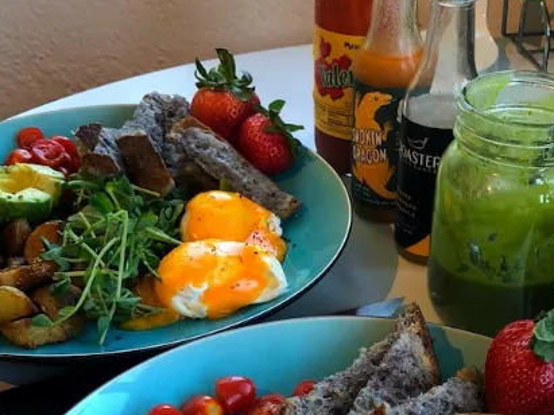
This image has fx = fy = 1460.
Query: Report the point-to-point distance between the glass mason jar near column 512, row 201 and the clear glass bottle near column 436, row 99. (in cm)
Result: The distance of the glass mason jar near column 512, row 201 from the clear glass bottle near column 436, row 99 is about 10.3 centimetres.
